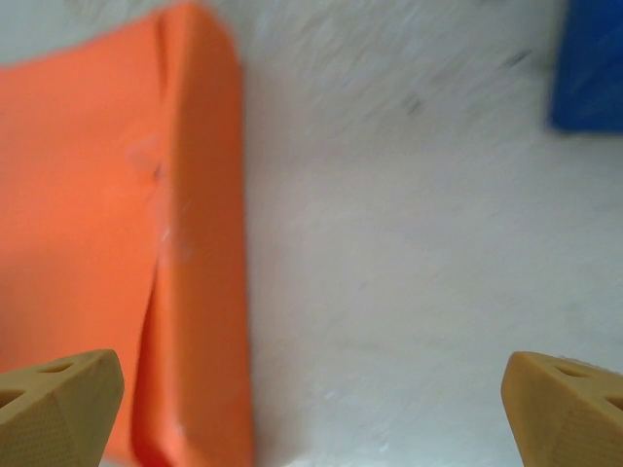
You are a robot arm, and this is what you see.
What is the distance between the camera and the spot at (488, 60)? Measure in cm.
Approx. 20.5 centimetres
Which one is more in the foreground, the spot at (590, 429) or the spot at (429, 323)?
The spot at (590, 429)
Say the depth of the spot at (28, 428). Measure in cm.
Approx. 6.6 centimetres
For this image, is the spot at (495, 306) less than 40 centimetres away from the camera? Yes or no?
Yes
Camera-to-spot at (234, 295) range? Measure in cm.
Approx. 23.0 centimetres
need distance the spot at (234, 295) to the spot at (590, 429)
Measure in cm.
Approx. 18.9 centimetres
